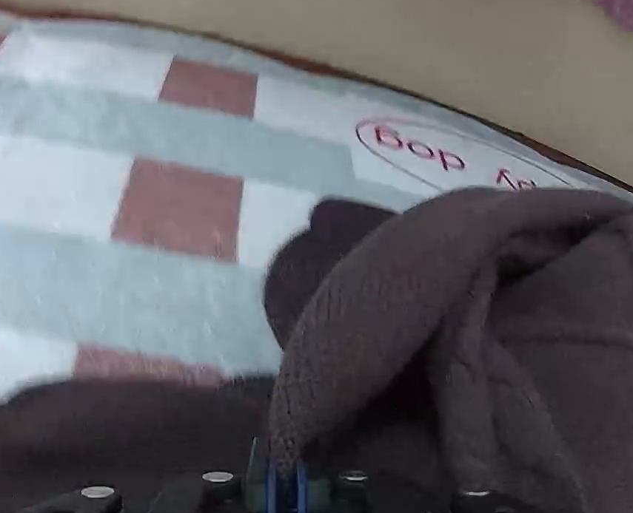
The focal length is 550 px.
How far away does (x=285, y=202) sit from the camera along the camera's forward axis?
376 millimetres

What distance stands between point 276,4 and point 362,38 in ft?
0.284

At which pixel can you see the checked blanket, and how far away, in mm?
(36, 177), 320 mm

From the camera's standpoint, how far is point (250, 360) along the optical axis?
28.5 cm

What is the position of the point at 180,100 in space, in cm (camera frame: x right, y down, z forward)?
(-10.6, -12.7, 41.8)

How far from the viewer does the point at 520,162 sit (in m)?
0.539

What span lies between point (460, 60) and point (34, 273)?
1.421 ft

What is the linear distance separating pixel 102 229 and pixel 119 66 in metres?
0.189

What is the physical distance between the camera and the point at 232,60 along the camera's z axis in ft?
1.566

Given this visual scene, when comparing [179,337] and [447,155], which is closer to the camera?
[179,337]

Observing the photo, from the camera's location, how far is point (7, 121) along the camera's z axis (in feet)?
1.130

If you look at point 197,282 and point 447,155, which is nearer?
point 197,282

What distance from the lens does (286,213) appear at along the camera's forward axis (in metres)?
0.370

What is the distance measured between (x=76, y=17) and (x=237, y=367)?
384 mm

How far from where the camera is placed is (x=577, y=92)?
52.8 centimetres

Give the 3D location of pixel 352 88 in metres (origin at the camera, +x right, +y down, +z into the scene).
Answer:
(0.035, -0.161, 0.508)

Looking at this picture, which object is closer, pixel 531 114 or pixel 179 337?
pixel 179 337

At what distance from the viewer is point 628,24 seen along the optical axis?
1.352 feet
